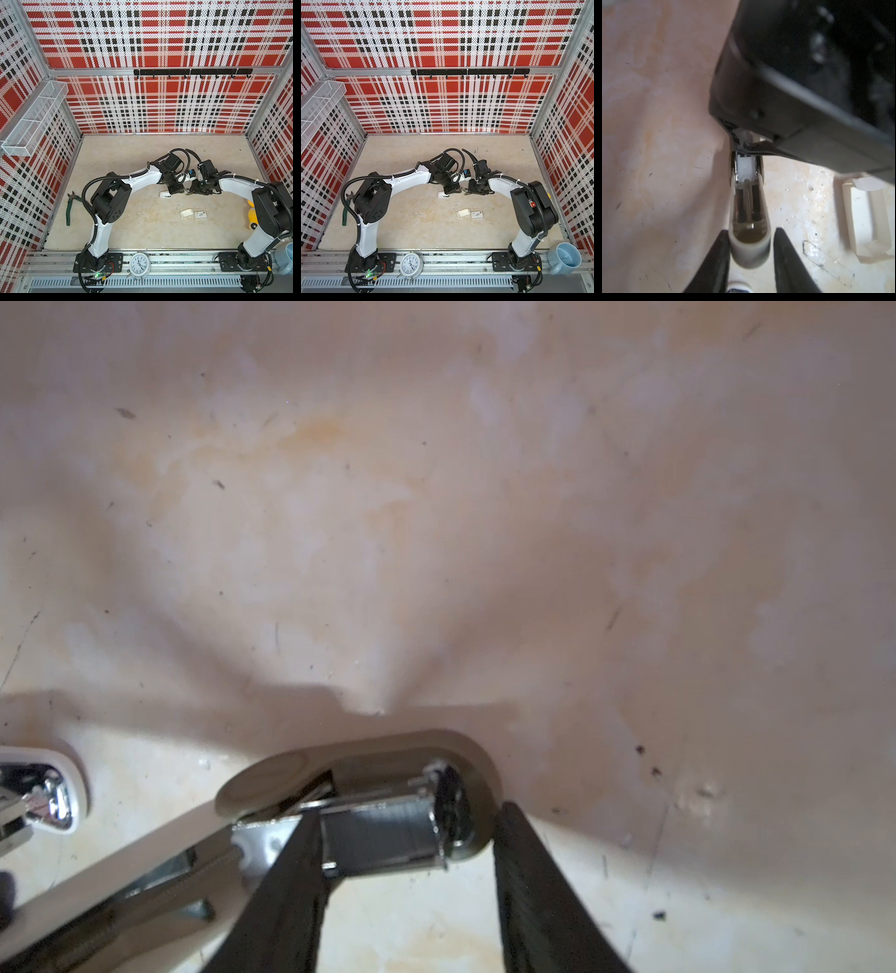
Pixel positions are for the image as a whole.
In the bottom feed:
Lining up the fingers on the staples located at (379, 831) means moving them 4 millimeters to the left and 3 millimeters up.
